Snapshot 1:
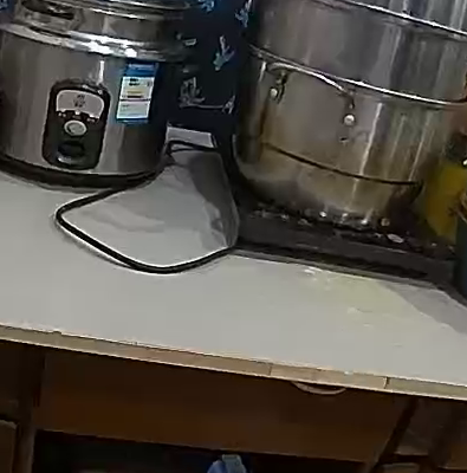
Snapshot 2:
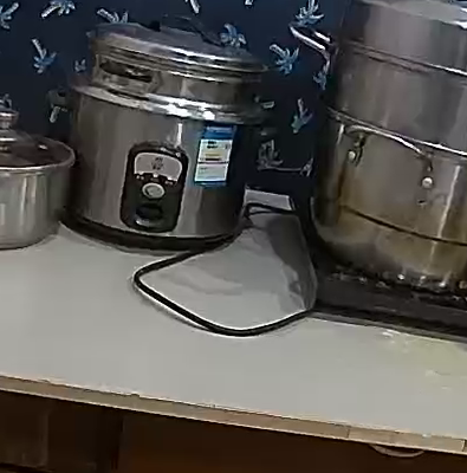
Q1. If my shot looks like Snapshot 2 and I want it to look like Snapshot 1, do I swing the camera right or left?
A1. right

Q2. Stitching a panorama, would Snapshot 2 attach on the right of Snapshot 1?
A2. no

